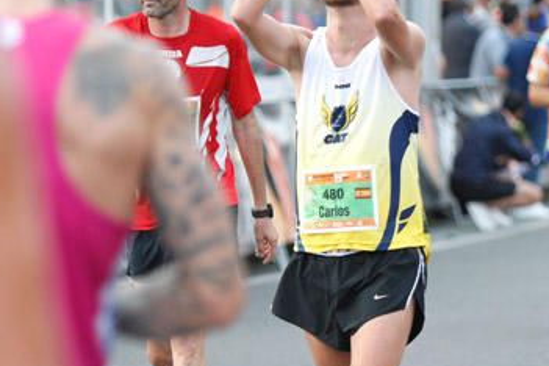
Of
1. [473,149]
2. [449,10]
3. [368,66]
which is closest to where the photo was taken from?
[368,66]

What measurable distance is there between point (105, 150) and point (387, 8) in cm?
352

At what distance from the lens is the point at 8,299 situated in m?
2.24

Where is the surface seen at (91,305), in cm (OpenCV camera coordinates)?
(-26, 18, 332)

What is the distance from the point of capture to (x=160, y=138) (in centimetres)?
351

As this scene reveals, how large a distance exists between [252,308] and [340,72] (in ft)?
26.9

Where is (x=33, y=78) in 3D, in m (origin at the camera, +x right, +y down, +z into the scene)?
(-0.36, -0.15, 3.42)

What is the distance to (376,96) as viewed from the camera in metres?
7.14

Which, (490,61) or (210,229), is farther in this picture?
(490,61)

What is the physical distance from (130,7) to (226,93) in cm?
867

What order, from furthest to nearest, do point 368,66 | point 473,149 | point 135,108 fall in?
point 473,149 > point 368,66 > point 135,108

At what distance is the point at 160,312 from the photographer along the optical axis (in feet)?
11.5

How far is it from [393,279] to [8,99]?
4.83m

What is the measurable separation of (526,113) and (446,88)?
147cm

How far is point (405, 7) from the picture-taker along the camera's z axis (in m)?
25.1

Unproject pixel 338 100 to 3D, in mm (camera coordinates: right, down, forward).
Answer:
(198, -254, 7173)

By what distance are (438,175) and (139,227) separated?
12.4 m

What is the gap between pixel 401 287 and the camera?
6992 millimetres

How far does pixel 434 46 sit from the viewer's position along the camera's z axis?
2559 centimetres

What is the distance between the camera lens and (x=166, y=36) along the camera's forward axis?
881 cm

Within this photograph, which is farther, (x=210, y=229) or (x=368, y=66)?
(x=368, y=66)

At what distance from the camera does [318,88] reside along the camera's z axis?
7209 mm

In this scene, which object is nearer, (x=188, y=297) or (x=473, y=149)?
(x=188, y=297)
